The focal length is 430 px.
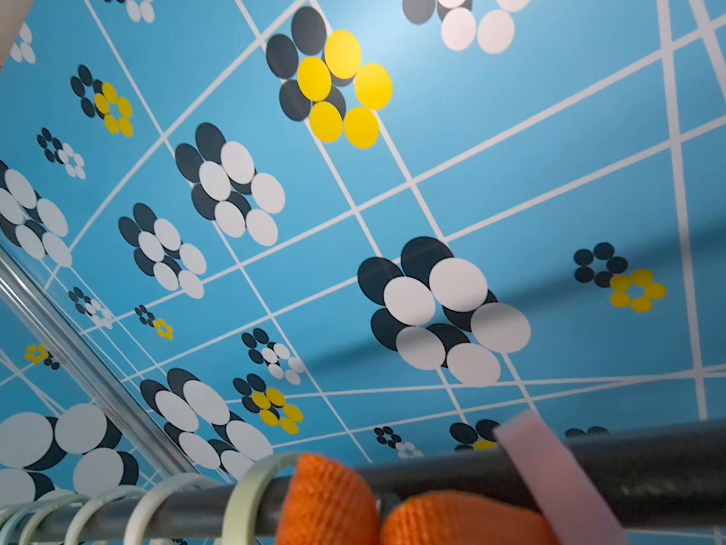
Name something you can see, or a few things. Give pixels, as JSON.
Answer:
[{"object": "pink hook", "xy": [574, 521]}]

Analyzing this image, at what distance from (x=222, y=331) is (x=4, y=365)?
1.324 feet

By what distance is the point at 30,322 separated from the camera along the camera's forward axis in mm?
697

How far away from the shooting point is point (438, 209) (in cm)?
36.6

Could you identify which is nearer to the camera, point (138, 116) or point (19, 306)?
point (138, 116)

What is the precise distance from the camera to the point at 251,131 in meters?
0.404

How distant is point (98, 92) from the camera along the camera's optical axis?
1.501ft

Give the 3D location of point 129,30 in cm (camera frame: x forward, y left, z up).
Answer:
(40.6, 22.3, 21.6)

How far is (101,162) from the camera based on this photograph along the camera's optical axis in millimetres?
506

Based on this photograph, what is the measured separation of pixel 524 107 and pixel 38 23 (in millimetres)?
498

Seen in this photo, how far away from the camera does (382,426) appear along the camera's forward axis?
0.533 meters

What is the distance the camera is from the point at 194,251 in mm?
516

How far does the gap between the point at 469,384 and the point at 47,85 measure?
0.567m

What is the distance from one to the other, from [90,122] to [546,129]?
0.481 m

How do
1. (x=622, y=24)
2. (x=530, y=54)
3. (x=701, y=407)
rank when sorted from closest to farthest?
(x=622, y=24) < (x=530, y=54) < (x=701, y=407)

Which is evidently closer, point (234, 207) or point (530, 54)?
point (530, 54)

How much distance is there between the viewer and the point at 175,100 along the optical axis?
423mm

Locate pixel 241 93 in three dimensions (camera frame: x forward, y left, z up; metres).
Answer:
(0.390, 0.110, 0.153)
